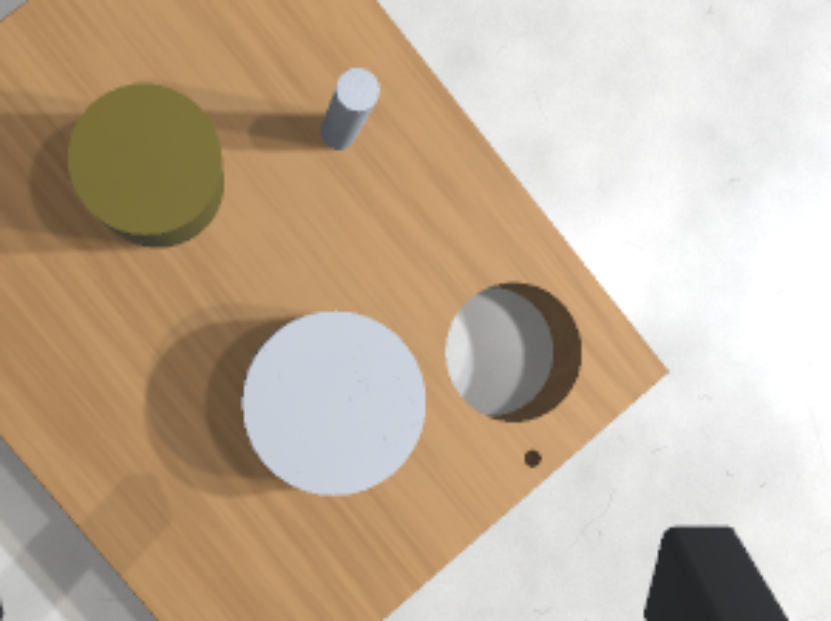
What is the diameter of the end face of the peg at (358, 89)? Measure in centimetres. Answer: 1
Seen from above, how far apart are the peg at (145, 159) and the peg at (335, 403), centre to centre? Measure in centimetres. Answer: 8
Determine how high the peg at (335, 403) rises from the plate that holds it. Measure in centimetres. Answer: 2
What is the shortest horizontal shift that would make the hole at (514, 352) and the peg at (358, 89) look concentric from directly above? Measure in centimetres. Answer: 9
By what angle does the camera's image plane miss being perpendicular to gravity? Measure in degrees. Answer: 12
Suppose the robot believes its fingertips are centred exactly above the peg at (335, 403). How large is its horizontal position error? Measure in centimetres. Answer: 2
